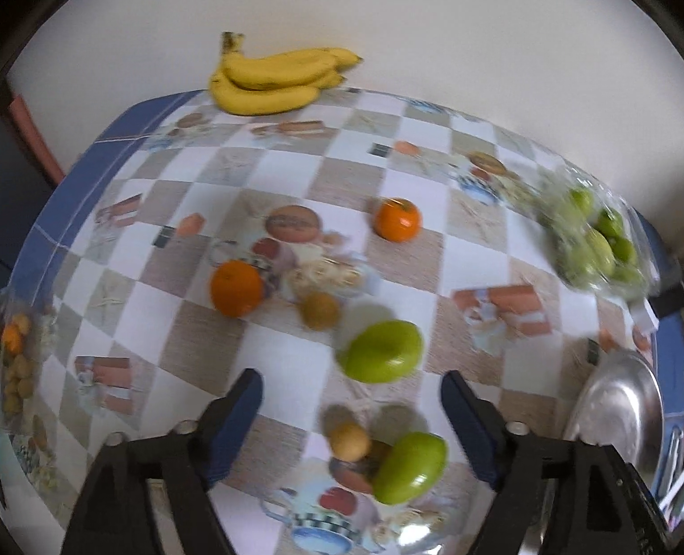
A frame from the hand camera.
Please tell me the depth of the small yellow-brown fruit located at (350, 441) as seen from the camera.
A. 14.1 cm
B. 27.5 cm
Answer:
A
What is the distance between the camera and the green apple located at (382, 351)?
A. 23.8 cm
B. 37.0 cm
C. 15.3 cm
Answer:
C
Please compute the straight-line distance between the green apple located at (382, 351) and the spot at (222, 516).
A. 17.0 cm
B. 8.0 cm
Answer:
A
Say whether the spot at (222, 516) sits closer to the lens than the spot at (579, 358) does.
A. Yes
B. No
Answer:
A
